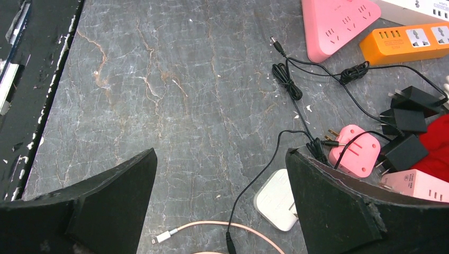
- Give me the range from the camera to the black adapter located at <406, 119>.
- approx. 12.8 in
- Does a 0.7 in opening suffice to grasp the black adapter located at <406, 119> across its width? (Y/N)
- N
